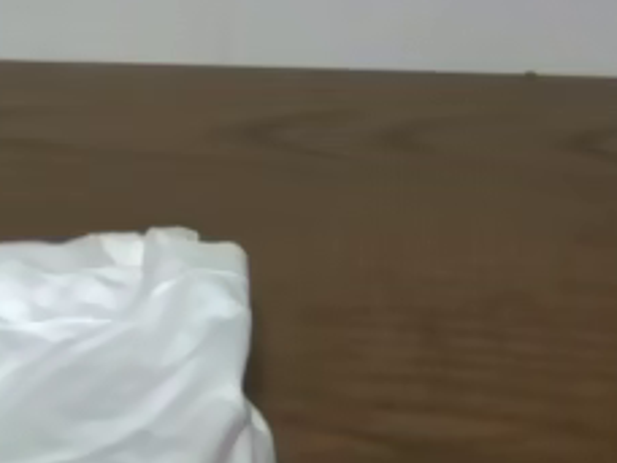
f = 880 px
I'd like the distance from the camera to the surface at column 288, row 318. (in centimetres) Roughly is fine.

39 cm

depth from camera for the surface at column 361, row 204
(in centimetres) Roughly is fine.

47 cm

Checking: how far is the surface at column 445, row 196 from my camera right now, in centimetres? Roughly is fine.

47 cm

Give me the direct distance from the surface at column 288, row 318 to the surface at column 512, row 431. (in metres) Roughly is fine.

0.11 m

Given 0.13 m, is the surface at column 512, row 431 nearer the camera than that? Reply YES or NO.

NO

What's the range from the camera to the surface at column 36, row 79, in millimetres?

590 mm

